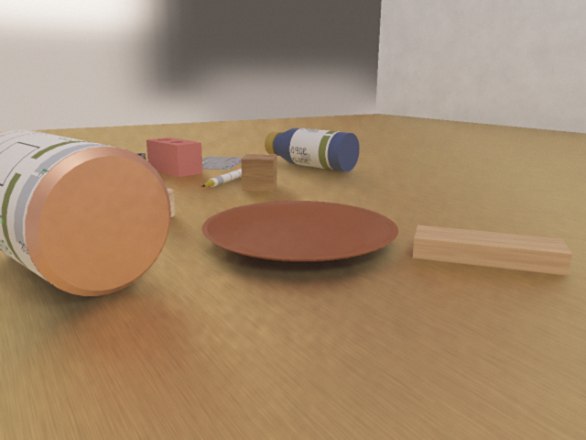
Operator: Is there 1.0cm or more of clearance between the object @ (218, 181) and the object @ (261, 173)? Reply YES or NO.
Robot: YES
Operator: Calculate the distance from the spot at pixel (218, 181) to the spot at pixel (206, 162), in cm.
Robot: 13.7
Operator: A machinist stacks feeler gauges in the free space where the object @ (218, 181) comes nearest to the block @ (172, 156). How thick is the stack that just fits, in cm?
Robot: 4.4
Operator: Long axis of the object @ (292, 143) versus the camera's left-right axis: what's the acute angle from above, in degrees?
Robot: 39
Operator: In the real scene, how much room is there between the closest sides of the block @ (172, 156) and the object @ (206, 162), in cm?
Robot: 0.4
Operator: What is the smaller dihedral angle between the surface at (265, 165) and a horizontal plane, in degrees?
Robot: 90
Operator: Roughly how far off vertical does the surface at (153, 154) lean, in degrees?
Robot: 0
